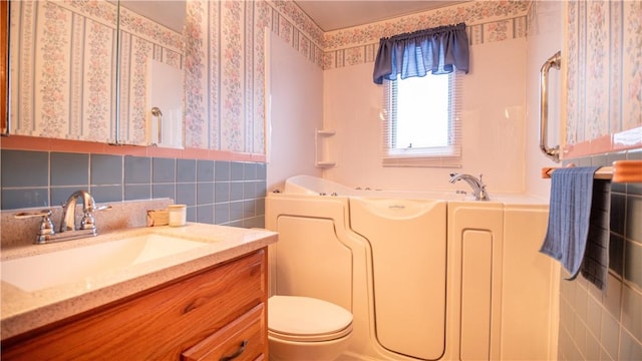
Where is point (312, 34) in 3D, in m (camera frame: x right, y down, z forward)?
(-0.08, -1.33, 2.66)

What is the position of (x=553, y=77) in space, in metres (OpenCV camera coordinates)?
(1.29, -0.57, 1.62)

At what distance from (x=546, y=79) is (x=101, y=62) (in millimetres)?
1991

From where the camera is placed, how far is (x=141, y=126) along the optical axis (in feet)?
3.99

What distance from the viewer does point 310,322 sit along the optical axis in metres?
1.32

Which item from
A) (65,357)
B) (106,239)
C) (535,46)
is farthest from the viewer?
(535,46)

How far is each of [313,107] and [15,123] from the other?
6.88ft

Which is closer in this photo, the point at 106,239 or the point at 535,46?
the point at 106,239

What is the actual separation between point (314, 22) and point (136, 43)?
182 cm

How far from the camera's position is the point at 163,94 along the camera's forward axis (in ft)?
4.25

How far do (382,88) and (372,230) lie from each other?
1555mm

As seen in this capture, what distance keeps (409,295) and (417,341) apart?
0.25 metres

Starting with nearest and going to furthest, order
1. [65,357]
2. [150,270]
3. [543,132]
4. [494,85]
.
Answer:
1. [65,357]
2. [150,270]
3. [543,132]
4. [494,85]

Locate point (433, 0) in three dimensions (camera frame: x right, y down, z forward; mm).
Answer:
(898, -1433, 2314)

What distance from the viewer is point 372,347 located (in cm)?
168

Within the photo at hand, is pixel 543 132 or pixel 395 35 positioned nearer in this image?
pixel 543 132

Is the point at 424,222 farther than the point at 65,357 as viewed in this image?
Yes

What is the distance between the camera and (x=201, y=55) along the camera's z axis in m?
1.52

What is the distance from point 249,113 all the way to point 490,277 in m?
1.65

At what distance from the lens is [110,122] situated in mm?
1104

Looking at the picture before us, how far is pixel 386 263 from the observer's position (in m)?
1.66

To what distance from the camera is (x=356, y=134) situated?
2822 millimetres

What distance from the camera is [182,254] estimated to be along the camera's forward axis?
777 mm
